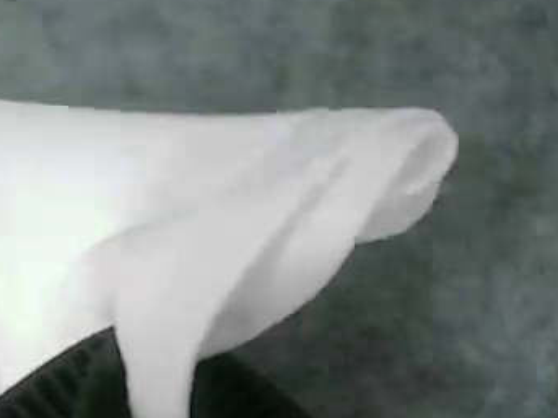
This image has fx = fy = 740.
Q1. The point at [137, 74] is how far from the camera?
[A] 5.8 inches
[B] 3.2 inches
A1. [A]

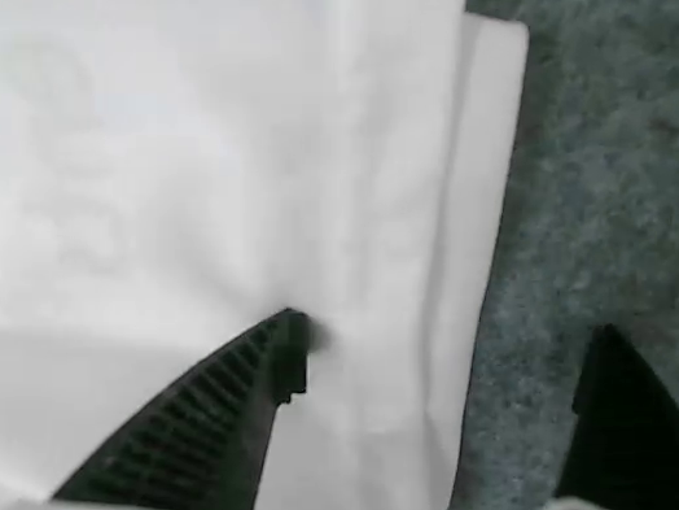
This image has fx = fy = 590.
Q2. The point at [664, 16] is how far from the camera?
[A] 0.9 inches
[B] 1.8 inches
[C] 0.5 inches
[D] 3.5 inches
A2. [D]

